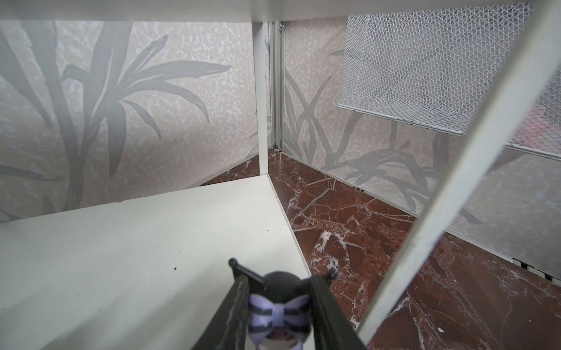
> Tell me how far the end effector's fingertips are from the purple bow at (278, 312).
0.010m
